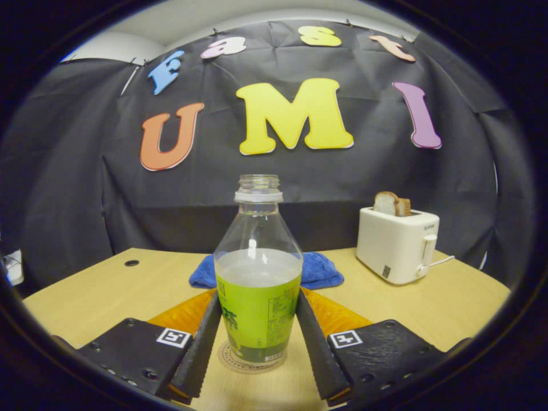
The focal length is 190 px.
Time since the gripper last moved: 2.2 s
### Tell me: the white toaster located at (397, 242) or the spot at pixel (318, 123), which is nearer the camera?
The white toaster located at (397, 242) is nearer.

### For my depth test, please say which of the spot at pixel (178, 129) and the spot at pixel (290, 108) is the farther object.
The spot at pixel (178, 129), I'd say.

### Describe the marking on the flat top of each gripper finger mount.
A black-and-white square tag.

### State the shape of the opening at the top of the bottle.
Round.

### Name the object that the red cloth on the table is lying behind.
The cloth is blue; it's behind the bottle.

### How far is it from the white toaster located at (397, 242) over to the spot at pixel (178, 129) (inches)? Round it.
Around 32 inches.

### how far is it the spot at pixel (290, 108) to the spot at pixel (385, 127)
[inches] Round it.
roughly 12 inches

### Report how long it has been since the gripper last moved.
2.2 s

